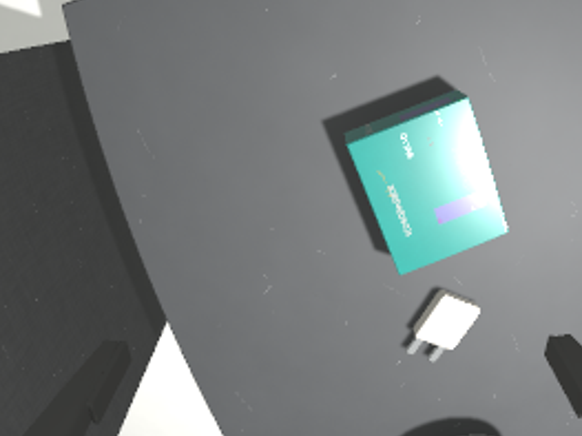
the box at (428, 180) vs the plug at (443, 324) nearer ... The box
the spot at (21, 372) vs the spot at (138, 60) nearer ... The spot at (138, 60)
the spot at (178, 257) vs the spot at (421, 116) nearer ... The spot at (421, 116)
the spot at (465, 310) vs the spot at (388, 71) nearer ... The spot at (388, 71)
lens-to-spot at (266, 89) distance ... 34 centimetres
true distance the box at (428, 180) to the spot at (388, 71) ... 8 centimetres
